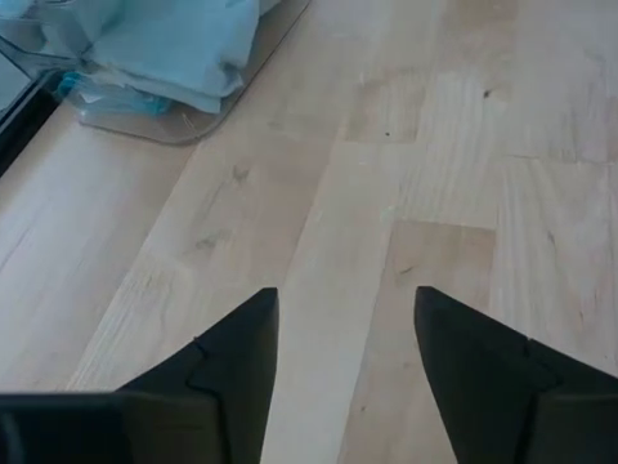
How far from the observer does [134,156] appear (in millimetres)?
291

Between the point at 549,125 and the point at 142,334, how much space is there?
0.240m

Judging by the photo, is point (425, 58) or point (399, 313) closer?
point (399, 313)

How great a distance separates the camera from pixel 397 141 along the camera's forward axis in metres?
0.241

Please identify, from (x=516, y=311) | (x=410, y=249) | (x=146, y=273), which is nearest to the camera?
(x=516, y=311)

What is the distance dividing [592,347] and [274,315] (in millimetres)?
139

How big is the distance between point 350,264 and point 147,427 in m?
0.171

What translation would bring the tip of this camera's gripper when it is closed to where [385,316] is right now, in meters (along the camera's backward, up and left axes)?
(-0.077, -0.018, -0.024)

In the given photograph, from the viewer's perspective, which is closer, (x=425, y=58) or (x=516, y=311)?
(x=516, y=311)

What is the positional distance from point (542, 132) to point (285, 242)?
0.488 feet

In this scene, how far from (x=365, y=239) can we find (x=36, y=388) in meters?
0.184

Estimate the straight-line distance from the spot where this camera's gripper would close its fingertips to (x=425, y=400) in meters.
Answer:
0.081

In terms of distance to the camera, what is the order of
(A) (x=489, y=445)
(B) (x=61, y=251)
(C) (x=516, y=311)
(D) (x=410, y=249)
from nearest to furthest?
(A) (x=489, y=445)
(C) (x=516, y=311)
(D) (x=410, y=249)
(B) (x=61, y=251)

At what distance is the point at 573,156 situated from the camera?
0.207m

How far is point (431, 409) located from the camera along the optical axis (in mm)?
162

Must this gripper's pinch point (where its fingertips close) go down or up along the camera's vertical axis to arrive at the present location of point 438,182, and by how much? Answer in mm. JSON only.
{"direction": "up", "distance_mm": 46}

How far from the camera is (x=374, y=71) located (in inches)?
10.93

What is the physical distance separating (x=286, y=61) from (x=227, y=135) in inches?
3.07

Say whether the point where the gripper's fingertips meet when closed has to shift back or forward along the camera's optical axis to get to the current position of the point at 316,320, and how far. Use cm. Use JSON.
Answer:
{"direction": "forward", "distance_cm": 8.4}

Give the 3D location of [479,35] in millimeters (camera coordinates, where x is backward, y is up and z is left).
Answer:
(-272, 129, -112)

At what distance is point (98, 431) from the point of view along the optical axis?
0.035 meters

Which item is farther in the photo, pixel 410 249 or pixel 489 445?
pixel 410 249

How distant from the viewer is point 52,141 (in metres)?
0.326

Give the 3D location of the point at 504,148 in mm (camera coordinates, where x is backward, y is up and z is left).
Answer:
(-220, 44, -103)

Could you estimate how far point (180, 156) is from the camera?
27.9 centimetres

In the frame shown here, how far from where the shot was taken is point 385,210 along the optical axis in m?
0.217

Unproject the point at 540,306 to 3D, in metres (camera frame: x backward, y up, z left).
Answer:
(-0.173, -0.031, -0.097)
